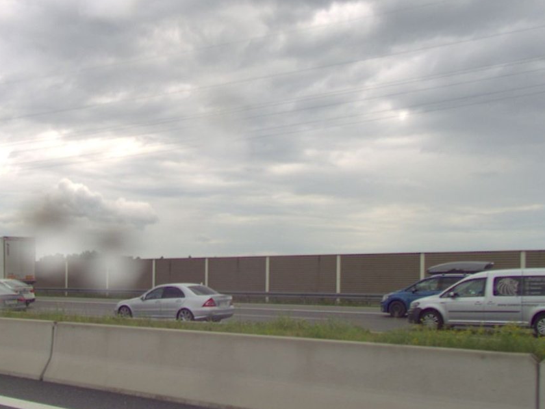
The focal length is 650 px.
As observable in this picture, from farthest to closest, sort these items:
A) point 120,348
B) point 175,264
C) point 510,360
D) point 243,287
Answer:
point 175,264
point 243,287
point 120,348
point 510,360

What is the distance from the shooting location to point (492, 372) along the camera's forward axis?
5.63 m

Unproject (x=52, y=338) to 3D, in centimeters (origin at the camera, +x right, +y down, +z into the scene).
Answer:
(-302, 178, 848)

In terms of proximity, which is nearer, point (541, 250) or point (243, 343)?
point (243, 343)

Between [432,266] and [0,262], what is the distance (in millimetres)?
25492

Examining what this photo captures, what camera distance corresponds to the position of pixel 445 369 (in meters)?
5.80

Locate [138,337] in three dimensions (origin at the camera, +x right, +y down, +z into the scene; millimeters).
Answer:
(-1635, 1574, 7689)

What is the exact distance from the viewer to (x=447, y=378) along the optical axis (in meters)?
5.74

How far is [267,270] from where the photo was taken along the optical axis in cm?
4292

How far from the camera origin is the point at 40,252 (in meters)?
39.8

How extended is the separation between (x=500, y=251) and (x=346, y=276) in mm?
8468

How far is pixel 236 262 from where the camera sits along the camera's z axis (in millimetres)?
44156

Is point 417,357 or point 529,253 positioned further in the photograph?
point 529,253

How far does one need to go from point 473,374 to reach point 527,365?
1.34 feet

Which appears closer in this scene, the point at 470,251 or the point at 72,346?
the point at 72,346

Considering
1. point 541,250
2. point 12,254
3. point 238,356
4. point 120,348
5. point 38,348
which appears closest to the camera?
point 238,356

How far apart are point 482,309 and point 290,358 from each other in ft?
45.9

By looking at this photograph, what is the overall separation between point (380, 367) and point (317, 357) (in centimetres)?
64

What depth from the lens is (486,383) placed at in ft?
18.5

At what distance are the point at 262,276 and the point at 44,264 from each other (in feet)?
46.8

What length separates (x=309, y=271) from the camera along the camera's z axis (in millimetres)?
41292

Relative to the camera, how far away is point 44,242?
132 ft

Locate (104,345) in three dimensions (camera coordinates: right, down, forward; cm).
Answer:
(-212, 174, 794)
